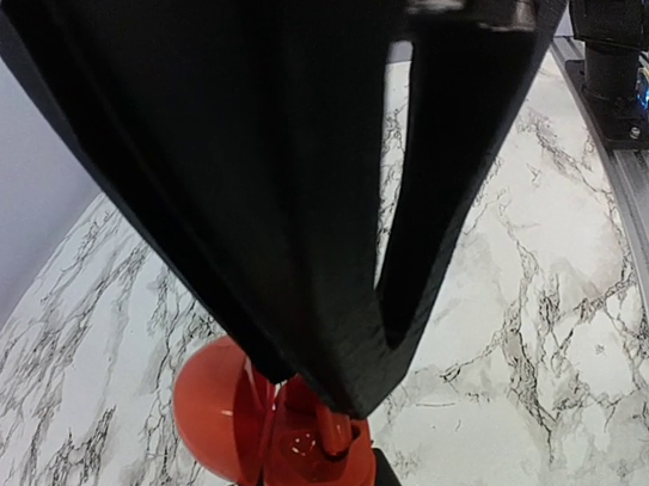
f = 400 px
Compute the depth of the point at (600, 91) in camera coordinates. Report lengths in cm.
33.7 cm
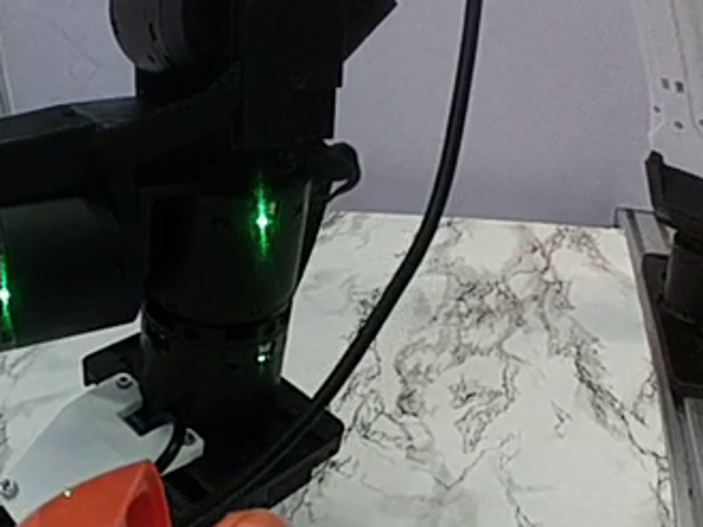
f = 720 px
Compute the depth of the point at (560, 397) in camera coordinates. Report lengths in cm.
44.0 cm
